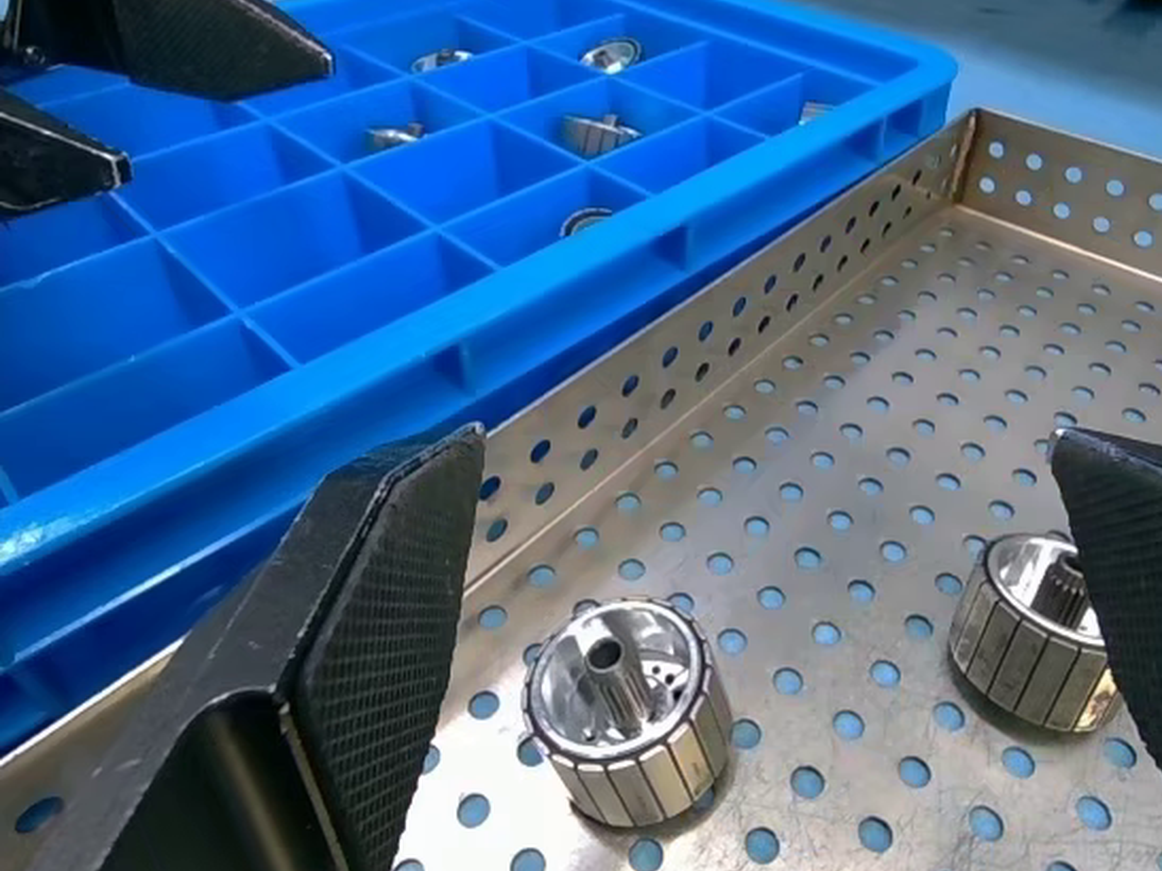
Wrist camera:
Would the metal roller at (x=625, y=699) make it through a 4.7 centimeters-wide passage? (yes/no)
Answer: yes
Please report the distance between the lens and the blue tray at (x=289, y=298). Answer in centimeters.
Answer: 20.9 centimeters
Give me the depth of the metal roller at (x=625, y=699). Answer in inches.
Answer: 5.9 inches
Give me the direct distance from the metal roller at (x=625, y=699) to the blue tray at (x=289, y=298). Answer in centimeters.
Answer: 13.1 centimeters
